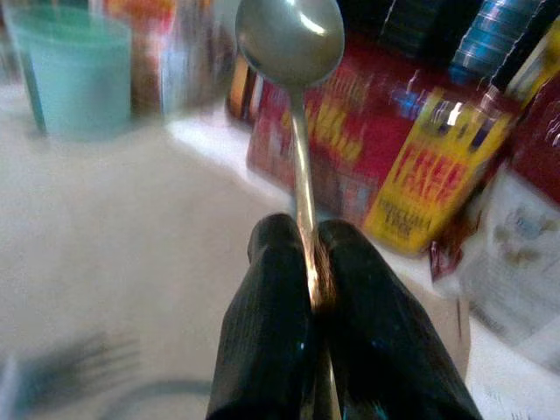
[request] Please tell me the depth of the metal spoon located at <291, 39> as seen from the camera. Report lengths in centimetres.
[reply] 13.3 centimetres
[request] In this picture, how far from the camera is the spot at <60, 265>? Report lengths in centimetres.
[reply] 21.5 centimetres
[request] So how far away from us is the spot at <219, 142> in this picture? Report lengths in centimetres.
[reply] 37.4 centimetres
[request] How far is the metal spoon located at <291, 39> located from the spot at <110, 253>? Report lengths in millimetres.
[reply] 178 millimetres
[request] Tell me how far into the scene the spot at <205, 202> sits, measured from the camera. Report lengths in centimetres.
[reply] 29.7 centimetres
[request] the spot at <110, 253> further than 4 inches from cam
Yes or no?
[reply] yes
